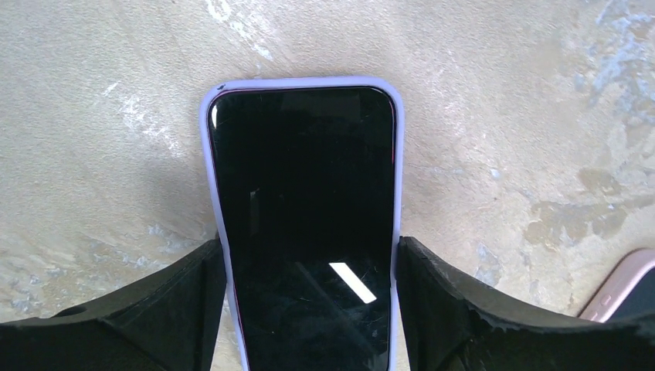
* **the black-screened phone @ x=305, y=232 depth estimate:** 14.0 cm.
* **camera range to the lilac phone case @ x=301, y=82:** 12.6 cm.
* **camera-to-point x=565, y=210 distance:** 16.8 cm.
* **viewer distance to point x=151, y=154:** 13.4 cm.
* **line length the black-screened phone @ x=305, y=232 to point x=151, y=154:** 7.0 cm.
* **estimated depth of point x=282, y=211:** 13.6 cm.
* **point x=336, y=141 distance to camera:** 12.9 cm.
* **point x=198, y=308 observed depth:** 10.5 cm.
